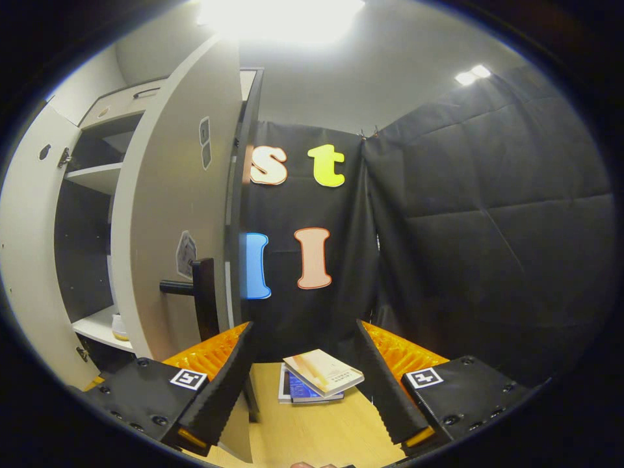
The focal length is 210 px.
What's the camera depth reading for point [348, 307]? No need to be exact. 95 centimetres.
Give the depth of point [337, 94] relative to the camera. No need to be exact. 107 centimetres.
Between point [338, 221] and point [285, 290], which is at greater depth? Point [338, 221].
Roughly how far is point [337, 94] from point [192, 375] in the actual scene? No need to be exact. 153 centimetres.
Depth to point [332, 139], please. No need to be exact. 102 centimetres.
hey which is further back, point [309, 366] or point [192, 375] Point [309, 366].
